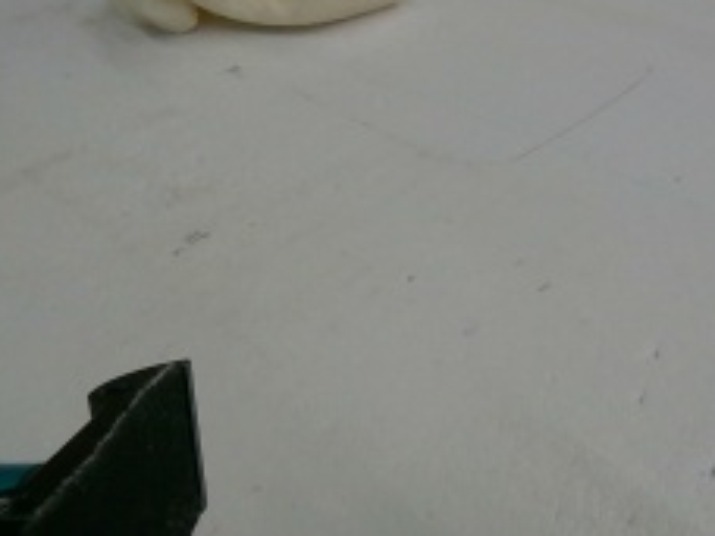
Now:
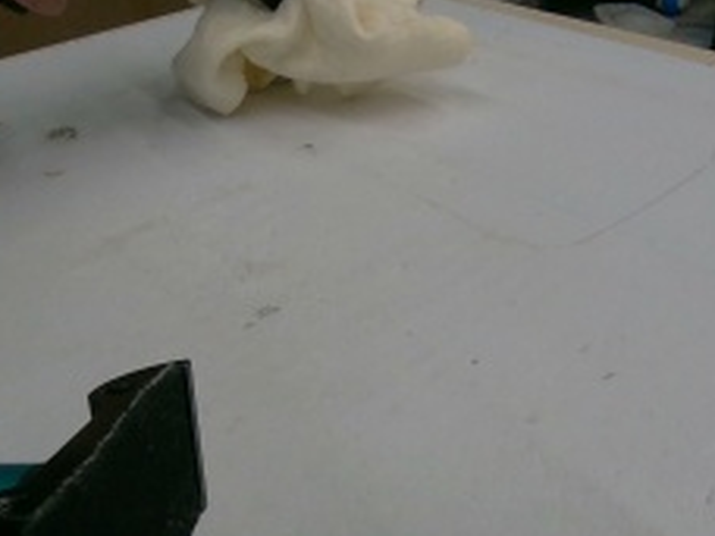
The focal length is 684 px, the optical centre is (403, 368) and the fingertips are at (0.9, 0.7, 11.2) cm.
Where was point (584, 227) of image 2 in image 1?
[521, 143]
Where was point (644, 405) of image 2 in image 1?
[581, 314]
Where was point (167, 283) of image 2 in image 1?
[89, 213]
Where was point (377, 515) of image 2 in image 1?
[315, 430]
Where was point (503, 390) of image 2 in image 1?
[440, 304]
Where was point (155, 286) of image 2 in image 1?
[76, 216]
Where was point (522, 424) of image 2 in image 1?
[459, 336]
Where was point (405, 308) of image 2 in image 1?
[339, 228]
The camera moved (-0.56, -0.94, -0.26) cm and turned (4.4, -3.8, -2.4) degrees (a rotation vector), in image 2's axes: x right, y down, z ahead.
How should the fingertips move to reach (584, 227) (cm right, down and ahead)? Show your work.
Match in image 1: (521, 143)
Lens distortion: small
Without the rotation = (521, 143) rotated by (-4.4, 3.8, 2.4) degrees = (573, 203)
Shift in y = 203 − 227 = -24 px
Pixels from centre = 203 − 368 = -165 px
Depth = (focal length × move down − pixels from centre × move ahead) ÷ shift = (684 × (-0.94) − (-165) × (-0.26)) ÷ (-24) = (-642.96 − 42.9) ÷ (-24) = -685.86 ÷ (-24) = 28.6 cm
Right of the camera = (x − centre x) × depth ÷ focal length = (584 − 403) × 28.6 ÷ 684 = 7.6 cm
Down from the camera = (y − centre y) × depth ÷ focal length = (227 − 368) × 28.6 ÷ 684 = -5.9 cm
Offset = (right, down, depth) − fingertips = (7.6, -5.9, 28.6) − (0.9, 0.7, 11.2) = (6.7, -6.6, 17.4) cm
Is that point where the fingertips would close? no
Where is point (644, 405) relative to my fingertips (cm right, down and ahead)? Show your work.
Match in image 1: (581, 314)
Lens distortion: small
Without the rotation = (581, 314) rotated by (-4.4, 3.8, 2.4) degrees = (631, 375)
Shift in y = 375 − 405 = -30 px
Pixels from centre = 375 − 368 = 7 px
Depth = (focal length × move down − pixels from centre × move ahead) ÷ shift = (684 × (-0.94) − 7 × (-0.26)) ÷ (-30) = (-642.96 − (-1.82)) ÷ (-30) = -641.14 ÷ (-30) = 21.4 cm
Right of the camera = (x − centre x) × depth ÷ focal length = (644 − 403) × 21.4 ÷ 684 = 7.5 cm
Down from the camera = (y − centre y) × depth ÷ focal length = (405 − 368) × 21.4 ÷ 684 = 1.2 cm
Offset = (right, down, depth) − fingertips = (7.5, 1.2, 21.4) − (0.9, 0.7, 11.2) = (6.6, 0.5, 10.2) cm
Is that point where the fingertips would close? no
